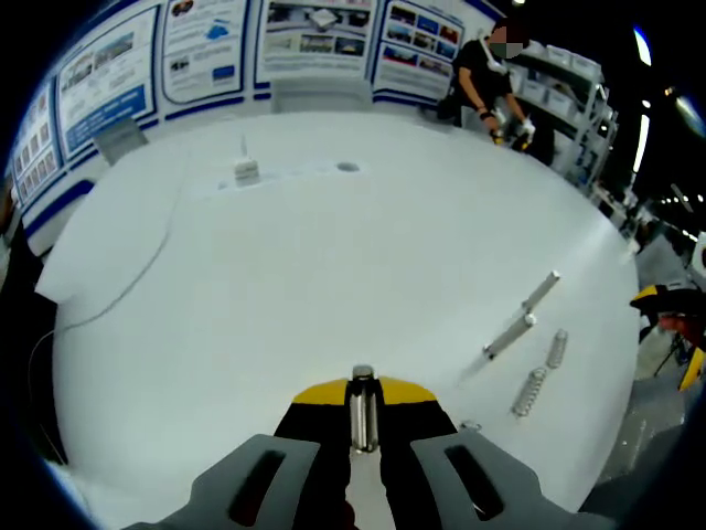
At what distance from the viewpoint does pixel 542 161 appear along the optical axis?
146.8 centimetres

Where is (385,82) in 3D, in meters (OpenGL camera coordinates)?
(0.264, 1.751, -1.652)

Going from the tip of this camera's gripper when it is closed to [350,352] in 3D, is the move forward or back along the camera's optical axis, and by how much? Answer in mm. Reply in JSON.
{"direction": "forward", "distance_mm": 52}

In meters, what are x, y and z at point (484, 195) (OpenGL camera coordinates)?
(0.255, 0.149, -0.403)

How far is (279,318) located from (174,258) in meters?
0.148

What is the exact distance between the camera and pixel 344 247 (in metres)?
0.241

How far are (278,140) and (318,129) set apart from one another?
144mm

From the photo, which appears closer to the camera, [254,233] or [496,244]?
[254,233]

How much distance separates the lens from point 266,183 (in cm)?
31.5

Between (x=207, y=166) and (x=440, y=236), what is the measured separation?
42.9cm

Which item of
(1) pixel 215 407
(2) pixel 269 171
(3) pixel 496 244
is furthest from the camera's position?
(2) pixel 269 171

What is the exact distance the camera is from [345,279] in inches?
8.40

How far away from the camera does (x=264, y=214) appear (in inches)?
10.39

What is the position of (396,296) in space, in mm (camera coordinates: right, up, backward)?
(35, -23, -208)

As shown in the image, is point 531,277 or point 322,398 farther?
point 531,277

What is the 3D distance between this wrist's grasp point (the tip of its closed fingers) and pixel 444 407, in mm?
79

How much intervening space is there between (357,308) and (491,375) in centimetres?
13.2

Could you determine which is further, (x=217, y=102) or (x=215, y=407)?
(x=217, y=102)

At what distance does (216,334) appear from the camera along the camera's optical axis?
0.159 metres

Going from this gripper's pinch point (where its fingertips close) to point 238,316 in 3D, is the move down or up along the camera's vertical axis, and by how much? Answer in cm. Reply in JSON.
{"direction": "up", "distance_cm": 2.1}

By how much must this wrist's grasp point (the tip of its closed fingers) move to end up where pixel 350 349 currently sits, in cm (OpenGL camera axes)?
(-0.9, -0.1, -5.4)

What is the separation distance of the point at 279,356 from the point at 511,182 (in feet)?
2.252

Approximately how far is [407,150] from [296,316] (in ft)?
1.608

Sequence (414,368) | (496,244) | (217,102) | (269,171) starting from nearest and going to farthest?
(414,368)
(496,244)
(269,171)
(217,102)

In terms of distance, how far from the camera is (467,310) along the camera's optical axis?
207 mm

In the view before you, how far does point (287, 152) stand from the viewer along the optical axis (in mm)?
406

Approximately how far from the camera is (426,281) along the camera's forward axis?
0.226 metres
